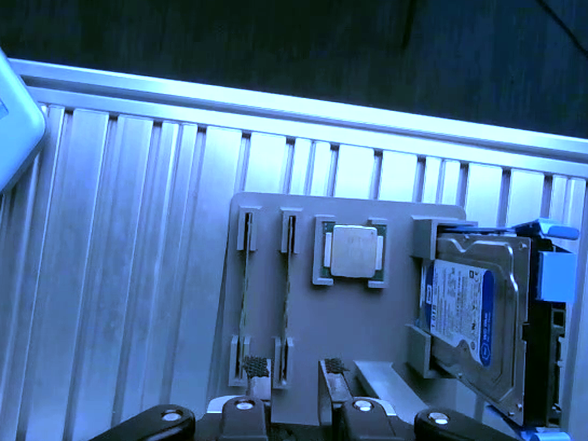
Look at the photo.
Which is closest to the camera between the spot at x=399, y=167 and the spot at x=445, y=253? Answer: The spot at x=445, y=253
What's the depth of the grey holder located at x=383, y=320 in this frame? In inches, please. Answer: 14.8 inches
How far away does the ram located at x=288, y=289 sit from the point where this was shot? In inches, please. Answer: 14.3 inches
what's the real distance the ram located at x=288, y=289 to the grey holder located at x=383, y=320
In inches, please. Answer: 3.5 inches
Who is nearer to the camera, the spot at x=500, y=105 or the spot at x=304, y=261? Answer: The spot at x=304, y=261
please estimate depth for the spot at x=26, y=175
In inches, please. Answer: 14.2 inches
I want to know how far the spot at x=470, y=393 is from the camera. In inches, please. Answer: 15.4 inches
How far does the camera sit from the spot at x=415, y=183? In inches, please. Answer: 15.4 inches
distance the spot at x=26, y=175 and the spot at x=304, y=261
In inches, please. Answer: 10.1 inches
